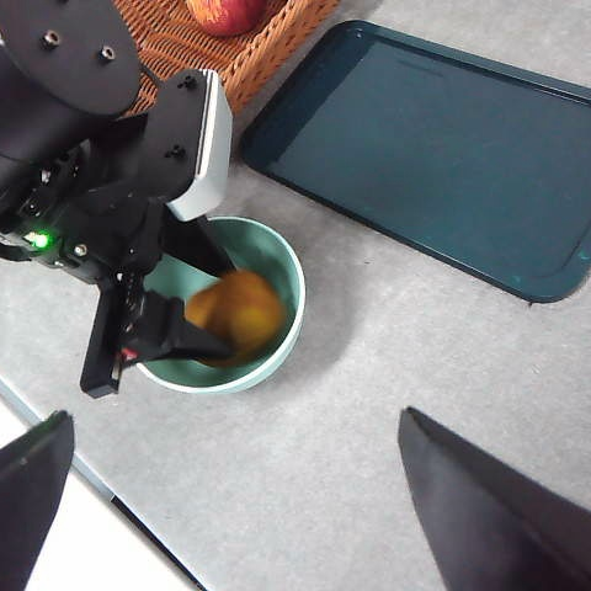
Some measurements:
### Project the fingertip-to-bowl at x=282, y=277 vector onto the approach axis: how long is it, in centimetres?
24.0 cm or so.

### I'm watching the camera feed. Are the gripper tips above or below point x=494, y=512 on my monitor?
In the 2D image, the gripper tips are above point x=494, y=512.

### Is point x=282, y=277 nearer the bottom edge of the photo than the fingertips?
No.

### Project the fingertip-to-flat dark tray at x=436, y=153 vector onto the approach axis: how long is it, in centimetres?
30.8 cm or so.

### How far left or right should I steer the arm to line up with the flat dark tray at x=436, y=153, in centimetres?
14.4 cm right.

